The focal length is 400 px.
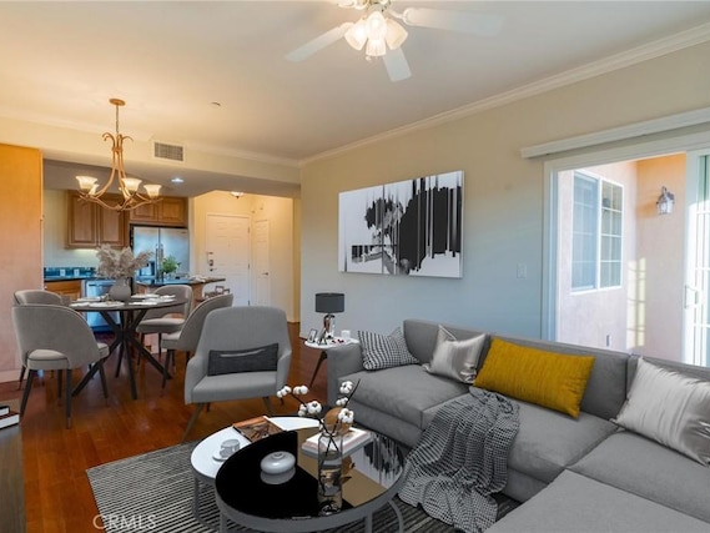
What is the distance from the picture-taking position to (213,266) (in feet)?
27.3

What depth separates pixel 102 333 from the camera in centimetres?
634

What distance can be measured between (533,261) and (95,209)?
717 centimetres

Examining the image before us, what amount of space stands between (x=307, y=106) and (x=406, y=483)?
3205 mm

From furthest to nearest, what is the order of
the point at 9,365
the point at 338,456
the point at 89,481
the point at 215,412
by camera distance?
the point at 9,365, the point at 215,412, the point at 89,481, the point at 338,456

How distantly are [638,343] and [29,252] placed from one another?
21.9 feet

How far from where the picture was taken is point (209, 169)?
5.09 metres

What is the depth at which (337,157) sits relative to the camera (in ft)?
17.5

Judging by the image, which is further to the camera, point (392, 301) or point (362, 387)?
point (392, 301)

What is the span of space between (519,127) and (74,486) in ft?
13.3

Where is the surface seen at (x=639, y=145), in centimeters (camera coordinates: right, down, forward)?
(199, -85, 284)

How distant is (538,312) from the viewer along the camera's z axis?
337 cm

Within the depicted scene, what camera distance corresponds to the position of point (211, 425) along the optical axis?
2995mm

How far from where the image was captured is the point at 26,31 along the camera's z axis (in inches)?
97.4

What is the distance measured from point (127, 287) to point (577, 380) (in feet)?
12.7

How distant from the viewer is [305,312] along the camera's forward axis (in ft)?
19.4

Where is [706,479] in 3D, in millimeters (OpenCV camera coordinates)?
(1370, 832, 1582)

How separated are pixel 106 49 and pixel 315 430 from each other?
9.29 ft

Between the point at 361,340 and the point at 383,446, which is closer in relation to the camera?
the point at 383,446

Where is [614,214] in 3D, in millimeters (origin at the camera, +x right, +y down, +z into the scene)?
(2834, -573, 4417)

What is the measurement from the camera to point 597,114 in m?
3.03

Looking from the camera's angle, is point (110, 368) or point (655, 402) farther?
point (110, 368)

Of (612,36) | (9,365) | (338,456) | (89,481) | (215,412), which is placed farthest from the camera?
(9,365)
